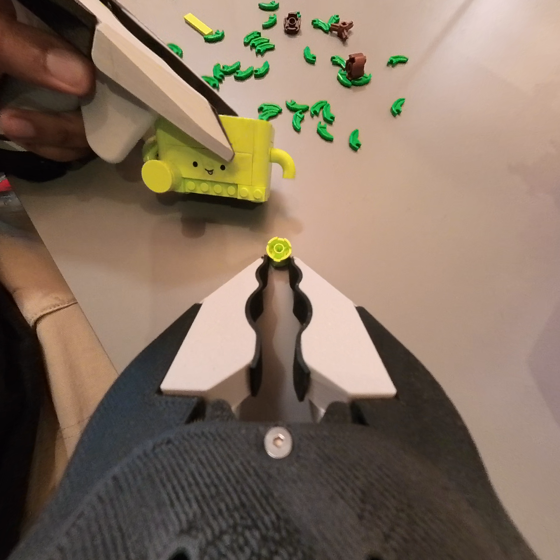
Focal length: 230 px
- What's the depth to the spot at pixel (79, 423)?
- ~14.3 cm
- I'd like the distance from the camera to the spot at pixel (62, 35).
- ~9.5 cm
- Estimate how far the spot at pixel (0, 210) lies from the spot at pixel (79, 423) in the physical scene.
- ~19.9 cm
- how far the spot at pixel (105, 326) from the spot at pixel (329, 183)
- ~17.8 cm
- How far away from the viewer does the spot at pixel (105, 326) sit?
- ~14.5 cm
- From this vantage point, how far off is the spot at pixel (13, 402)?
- ~13.3 cm
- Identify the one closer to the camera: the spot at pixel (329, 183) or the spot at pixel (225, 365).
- the spot at pixel (225, 365)
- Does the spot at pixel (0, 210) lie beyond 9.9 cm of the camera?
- yep
